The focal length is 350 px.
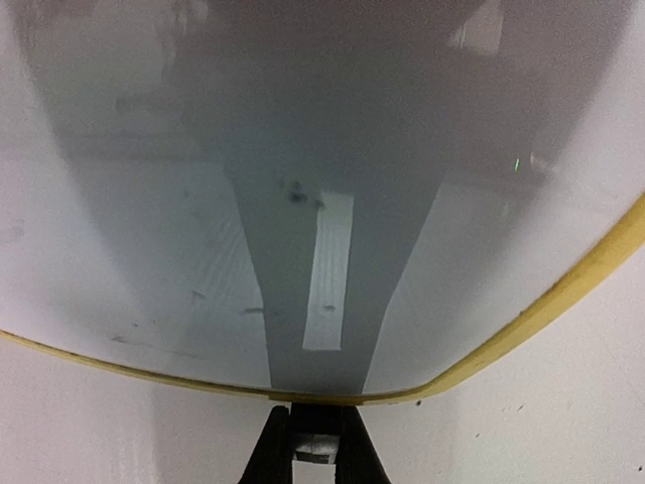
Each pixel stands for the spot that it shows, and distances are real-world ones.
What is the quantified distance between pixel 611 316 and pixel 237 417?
160 mm

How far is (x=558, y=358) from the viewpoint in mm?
110

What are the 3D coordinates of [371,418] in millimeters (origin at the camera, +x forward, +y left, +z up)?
(103, -18, -58)

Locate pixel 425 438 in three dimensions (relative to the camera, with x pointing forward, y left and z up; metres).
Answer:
(0.102, -0.038, -0.067)

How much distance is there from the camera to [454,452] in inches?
4.00

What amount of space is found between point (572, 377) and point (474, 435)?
51 mm

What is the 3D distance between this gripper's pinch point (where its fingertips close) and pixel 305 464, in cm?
2.3

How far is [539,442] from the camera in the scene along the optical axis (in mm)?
103

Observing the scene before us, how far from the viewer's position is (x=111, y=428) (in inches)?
3.82

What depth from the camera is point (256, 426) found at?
0.333 ft

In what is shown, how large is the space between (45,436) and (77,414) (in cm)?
2.2

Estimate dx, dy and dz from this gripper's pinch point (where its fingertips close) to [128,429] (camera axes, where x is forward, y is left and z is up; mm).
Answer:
(4, 67, -14)

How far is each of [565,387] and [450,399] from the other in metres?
0.06

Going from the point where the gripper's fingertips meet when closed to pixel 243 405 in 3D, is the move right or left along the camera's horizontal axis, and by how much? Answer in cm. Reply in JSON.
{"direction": "left", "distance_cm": 2.5}

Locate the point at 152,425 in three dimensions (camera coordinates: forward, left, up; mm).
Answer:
(99, 55, -62)

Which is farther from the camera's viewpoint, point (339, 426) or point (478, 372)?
point (478, 372)

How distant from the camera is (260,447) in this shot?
0.236ft

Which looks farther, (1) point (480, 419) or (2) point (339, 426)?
(1) point (480, 419)

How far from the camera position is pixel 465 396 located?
4.16 inches

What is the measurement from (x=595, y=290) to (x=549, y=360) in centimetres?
3.9

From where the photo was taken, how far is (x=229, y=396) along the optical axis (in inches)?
4.04

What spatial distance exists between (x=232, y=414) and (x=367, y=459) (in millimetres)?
52

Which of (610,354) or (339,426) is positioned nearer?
(339,426)

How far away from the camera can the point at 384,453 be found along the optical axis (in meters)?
0.10
